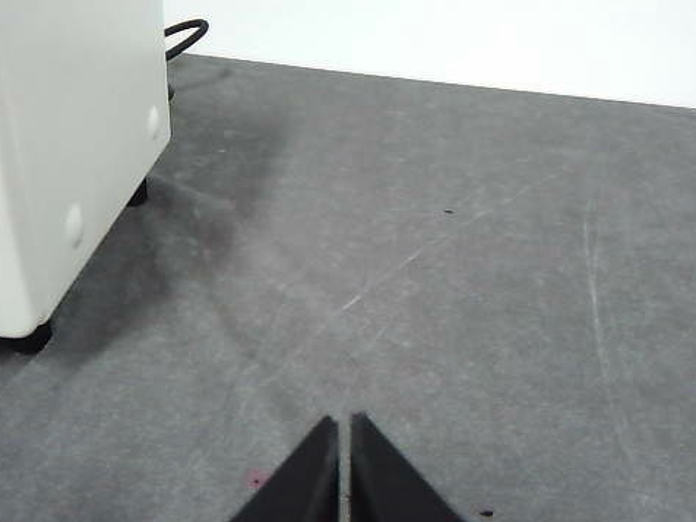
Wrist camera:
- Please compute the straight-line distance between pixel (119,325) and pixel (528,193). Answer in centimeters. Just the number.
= 30.9
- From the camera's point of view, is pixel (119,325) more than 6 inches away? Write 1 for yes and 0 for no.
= 1
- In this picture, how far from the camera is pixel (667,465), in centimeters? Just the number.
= 27.8
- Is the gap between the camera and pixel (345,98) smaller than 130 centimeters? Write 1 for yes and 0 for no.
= 1
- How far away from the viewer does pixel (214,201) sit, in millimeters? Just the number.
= 431
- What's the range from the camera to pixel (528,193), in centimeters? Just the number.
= 49.0
